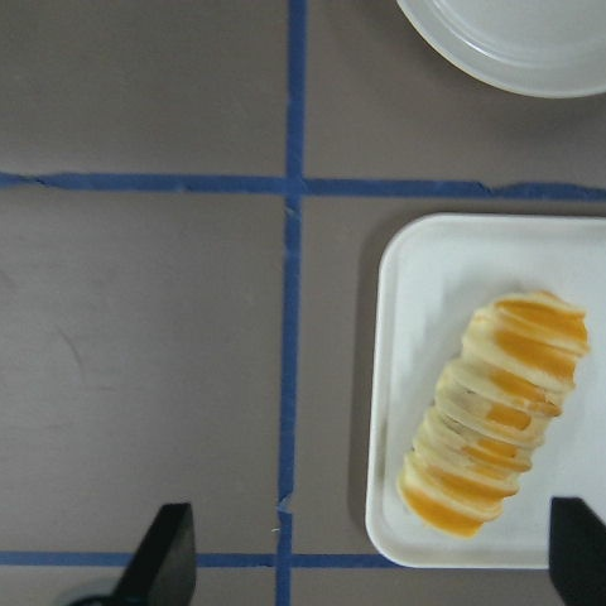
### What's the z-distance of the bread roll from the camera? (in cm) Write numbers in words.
Thirty-one centimetres.

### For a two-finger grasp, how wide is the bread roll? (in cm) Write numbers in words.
Six centimetres.

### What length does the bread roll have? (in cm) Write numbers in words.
Fourteen centimetres.

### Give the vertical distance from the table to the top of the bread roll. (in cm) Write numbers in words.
Five centimetres.

